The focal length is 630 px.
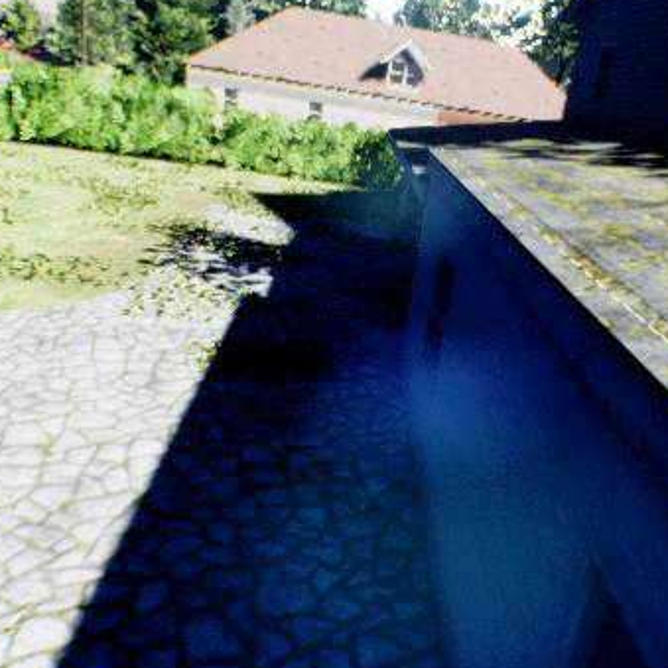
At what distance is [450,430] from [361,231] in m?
13.2

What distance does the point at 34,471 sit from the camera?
6.91m

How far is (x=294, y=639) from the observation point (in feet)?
17.2

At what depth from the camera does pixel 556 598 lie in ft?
9.98

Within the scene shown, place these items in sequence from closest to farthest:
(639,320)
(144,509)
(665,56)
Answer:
1. (639,320)
2. (144,509)
3. (665,56)

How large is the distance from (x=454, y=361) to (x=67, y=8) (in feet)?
254

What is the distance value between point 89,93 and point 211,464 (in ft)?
73.0

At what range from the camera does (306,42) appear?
38742mm

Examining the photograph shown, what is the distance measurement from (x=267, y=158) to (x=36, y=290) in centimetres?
1500

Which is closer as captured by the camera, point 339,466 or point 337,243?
point 339,466

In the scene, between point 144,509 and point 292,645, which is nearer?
point 292,645

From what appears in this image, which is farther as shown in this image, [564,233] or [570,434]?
[564,233]

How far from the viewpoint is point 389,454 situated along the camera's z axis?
777 centimetres

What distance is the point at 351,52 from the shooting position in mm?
38701

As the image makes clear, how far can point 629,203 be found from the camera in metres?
4.44

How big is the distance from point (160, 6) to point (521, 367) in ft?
132

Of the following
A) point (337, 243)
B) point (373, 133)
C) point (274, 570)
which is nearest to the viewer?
point (274, 570)

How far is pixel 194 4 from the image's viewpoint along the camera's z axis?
141 feet

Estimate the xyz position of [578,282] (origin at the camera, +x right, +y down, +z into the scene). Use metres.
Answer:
(1.19, -0.25, 2.92)

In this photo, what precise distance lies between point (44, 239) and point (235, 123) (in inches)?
488

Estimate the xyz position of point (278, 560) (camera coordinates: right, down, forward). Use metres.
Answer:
(-0.46, 2.04, 6.02)

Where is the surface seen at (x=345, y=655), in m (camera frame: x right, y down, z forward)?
(0.13, 2.48, 5.14)

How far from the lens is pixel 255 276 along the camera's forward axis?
44.1 feet
